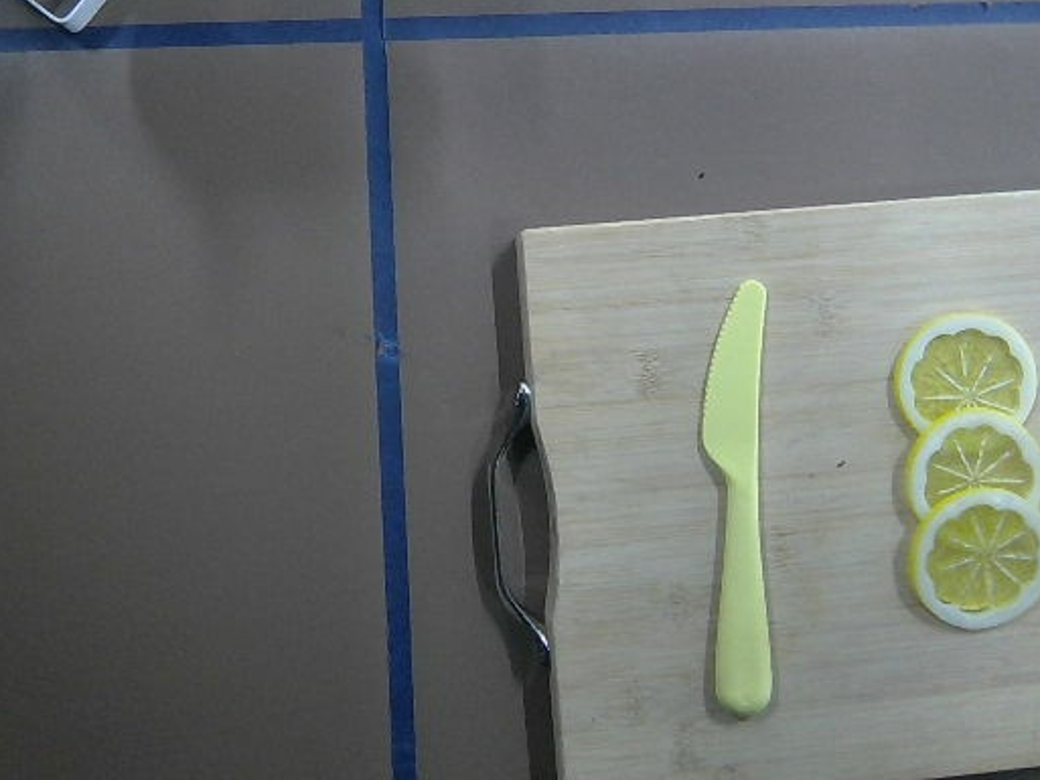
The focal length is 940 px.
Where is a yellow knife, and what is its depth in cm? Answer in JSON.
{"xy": [743, 657], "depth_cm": 37.6}
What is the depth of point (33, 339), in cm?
37.8
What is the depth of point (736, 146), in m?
0.400
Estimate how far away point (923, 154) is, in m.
0.405
